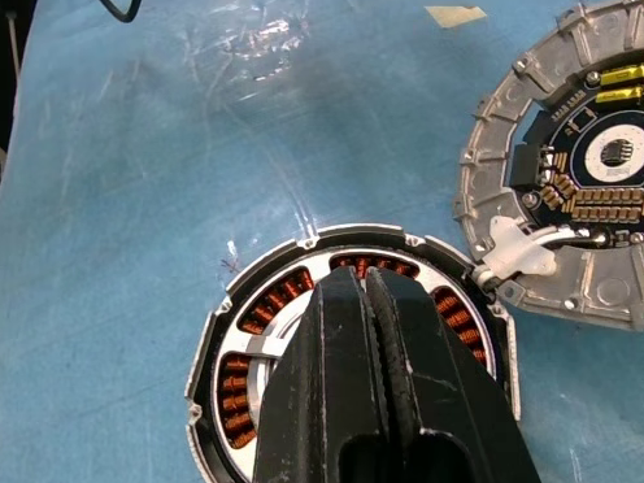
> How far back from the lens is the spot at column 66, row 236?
Approximately 26 centimeters.
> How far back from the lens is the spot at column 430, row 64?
Approximately 27 centimeters.
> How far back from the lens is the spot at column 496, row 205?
Approximately 15 centimeters.
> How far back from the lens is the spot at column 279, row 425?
Approximately 7 centimeters.
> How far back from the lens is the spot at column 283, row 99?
Approximately 28 centimeters.
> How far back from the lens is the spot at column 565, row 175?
Approximately 14 centimeters.
